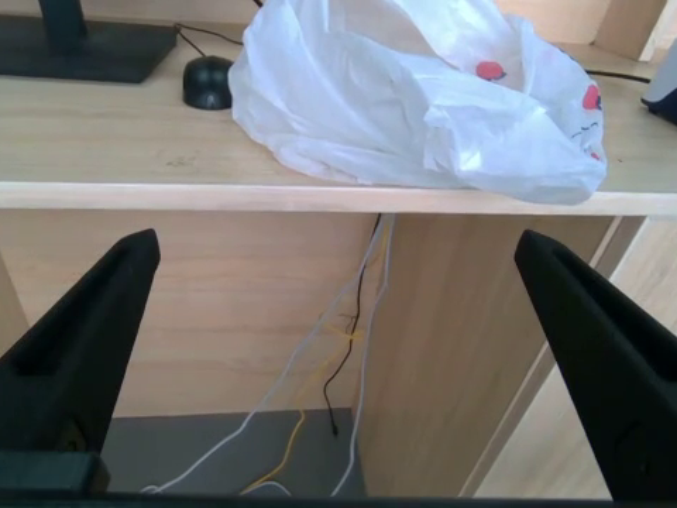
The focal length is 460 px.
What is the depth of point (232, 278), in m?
0.866
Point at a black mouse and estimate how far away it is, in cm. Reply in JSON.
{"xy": [205, 78], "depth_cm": 38.3}
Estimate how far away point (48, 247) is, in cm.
79.3
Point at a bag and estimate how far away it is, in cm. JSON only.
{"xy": [399, 92], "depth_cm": 23.3}
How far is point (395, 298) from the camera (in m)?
0.802
